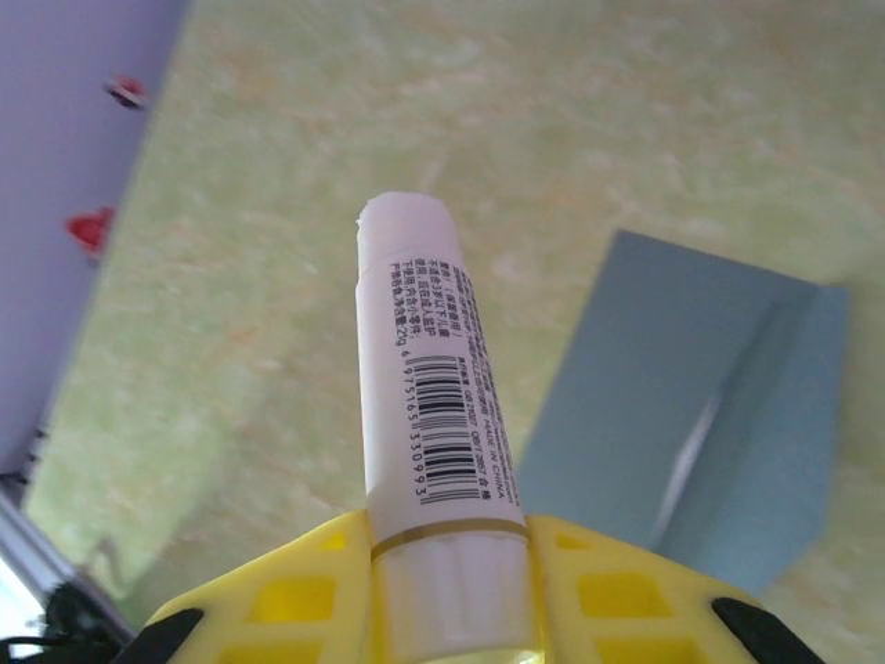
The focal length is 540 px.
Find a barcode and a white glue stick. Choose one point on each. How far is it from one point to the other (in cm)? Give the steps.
Barcode: at (450, 464), depth ≈ 7.8 cm
White glue stick: at (450, 554), depth ≈ 7.2 cm
Offset in the image plane ≈ 1.1 cm
Depth offset = 7.8 - 7.2 = 0.6 cm
Distance = sqrt(offset in the image plane^2 + depth offset^2) = sqrt(1.1^2 + 0.6^2) = 1.3 cm
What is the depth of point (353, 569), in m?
0.073
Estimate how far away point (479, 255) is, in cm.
37.1
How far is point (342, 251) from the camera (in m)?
0.431
